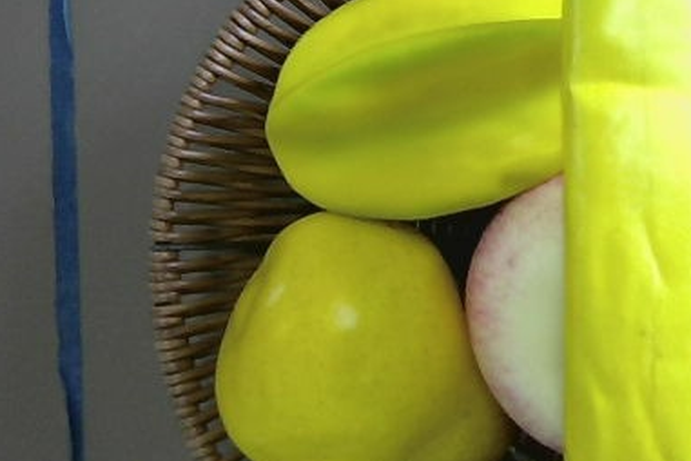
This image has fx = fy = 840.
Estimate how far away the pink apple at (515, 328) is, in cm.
21.3
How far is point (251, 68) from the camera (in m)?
0.261
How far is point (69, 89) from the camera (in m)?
0.309
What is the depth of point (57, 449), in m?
0.307
